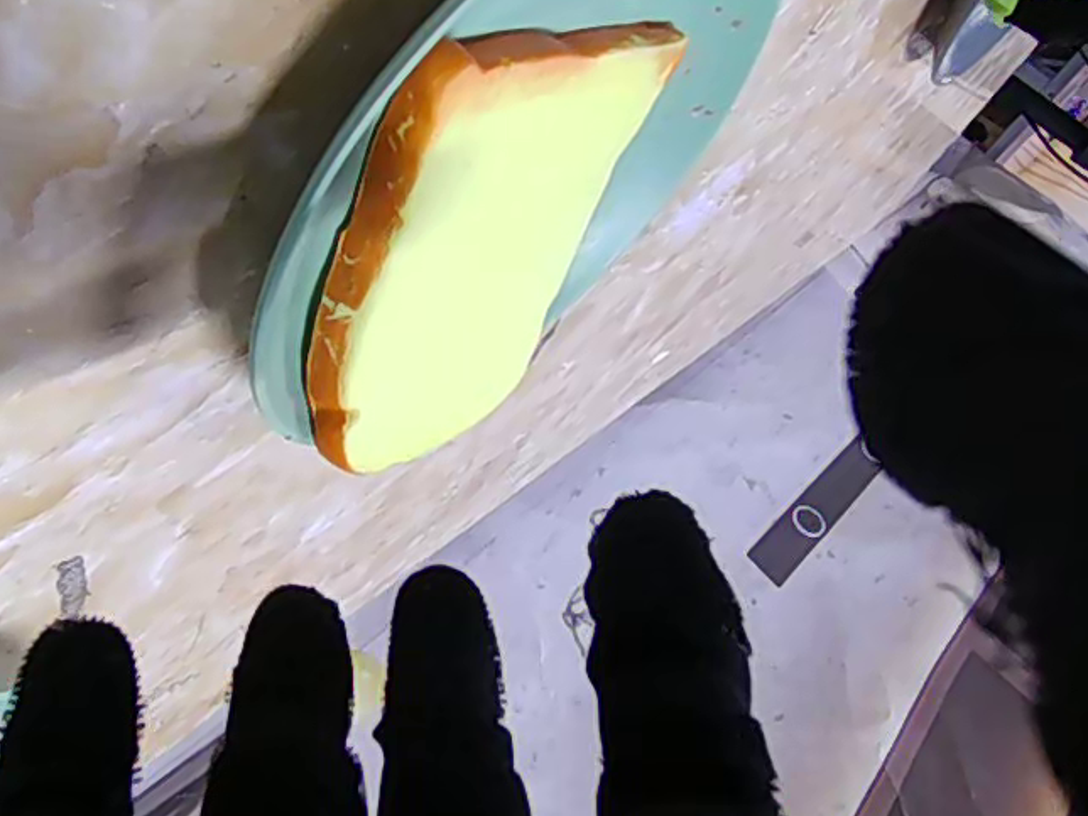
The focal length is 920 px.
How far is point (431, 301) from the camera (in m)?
0.235
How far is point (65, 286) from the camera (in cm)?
17.2
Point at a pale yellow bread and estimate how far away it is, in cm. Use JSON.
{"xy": [522, 103], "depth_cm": 20.4}
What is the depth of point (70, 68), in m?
0.137
